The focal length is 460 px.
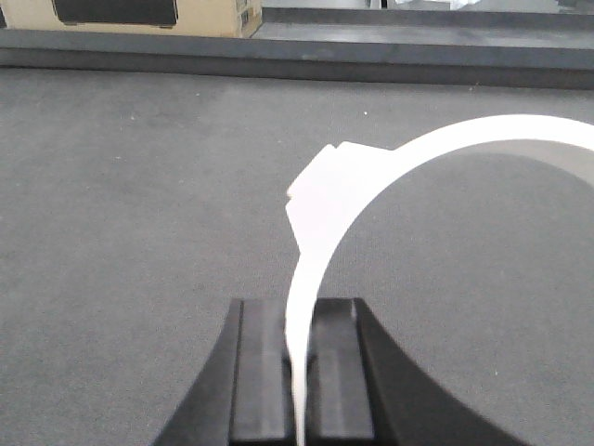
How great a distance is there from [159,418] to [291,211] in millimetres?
297

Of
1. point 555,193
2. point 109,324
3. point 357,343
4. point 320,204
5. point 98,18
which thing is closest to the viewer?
point 357,343

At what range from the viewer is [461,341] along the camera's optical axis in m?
0.427

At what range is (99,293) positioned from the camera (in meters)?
0.480

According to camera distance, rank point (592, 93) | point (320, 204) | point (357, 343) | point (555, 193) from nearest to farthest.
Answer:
1. point (357, 343)
2. point (320, 204)
3. point (555, 193)
4. point (592, 93)

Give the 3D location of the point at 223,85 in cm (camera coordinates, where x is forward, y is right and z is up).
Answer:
(84.7, -13.4, 22.6)

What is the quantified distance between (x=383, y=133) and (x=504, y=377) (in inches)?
17.22

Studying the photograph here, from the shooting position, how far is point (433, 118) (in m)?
0.781

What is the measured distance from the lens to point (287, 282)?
49.1cm

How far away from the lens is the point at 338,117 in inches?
30.35

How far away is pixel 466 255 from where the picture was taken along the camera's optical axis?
52.0 cm

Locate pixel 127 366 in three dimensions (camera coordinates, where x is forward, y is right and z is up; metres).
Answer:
(0.406, -0.148, -0.140)

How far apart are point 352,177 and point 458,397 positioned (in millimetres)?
325

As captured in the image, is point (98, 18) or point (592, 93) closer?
point (592, 93)

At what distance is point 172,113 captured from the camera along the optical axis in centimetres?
78.3

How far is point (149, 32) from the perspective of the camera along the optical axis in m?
0.960

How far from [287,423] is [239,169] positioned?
23.41 inches

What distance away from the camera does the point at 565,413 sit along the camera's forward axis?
1.207ft

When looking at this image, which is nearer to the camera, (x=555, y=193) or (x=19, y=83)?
(x=555, y=193)

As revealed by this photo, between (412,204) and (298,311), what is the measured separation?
20.36 inches

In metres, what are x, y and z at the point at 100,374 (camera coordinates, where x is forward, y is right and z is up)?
(0.400, -0.168, -0.144)

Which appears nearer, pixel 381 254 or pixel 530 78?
pixel 381 254

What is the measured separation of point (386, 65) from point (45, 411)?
0.778 meters
